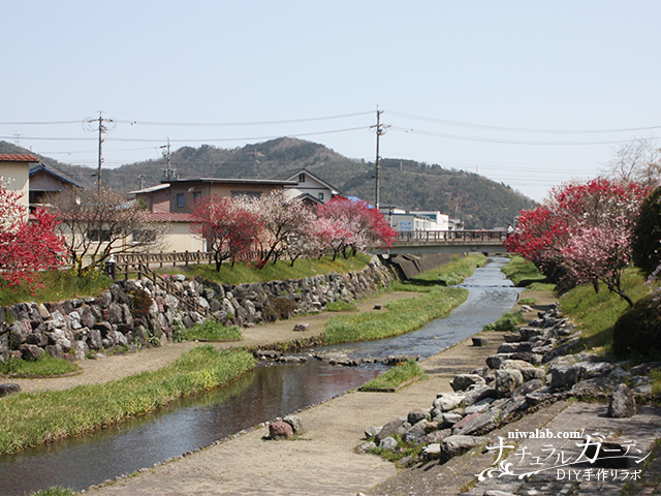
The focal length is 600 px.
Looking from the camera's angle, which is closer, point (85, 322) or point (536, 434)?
point (536, 434)

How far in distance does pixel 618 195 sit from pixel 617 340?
67.7 ft

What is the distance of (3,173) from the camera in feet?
98.9

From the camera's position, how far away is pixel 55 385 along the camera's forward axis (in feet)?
66.3

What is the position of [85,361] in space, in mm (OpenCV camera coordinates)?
(-10074, 4645, 24453)

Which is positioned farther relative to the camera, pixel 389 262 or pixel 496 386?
pixel 389 262

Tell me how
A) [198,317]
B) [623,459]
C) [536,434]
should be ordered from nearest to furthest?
[623,459], [536,434], [198,317]

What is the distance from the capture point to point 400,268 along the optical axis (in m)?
70.3

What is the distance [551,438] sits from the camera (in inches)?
408

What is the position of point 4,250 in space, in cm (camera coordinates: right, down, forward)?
(-1112, 9, 2031)

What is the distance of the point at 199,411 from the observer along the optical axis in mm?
19172

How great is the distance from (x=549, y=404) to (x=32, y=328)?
19452 mm

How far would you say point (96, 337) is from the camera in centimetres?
2594

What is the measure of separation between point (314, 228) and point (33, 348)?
102 ft

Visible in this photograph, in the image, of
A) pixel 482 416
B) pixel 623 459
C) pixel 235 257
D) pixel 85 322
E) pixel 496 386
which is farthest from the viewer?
pixel 235 257

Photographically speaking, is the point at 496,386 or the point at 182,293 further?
the point at 182,293

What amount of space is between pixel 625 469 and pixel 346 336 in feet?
80.4

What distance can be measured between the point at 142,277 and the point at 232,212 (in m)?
8.66

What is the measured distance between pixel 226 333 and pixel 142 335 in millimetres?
4496

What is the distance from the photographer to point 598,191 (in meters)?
36.3

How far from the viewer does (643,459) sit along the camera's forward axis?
874 cm

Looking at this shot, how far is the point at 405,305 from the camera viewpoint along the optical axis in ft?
151

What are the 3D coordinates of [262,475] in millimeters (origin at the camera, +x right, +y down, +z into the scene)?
(-1365, 4596, 12016)
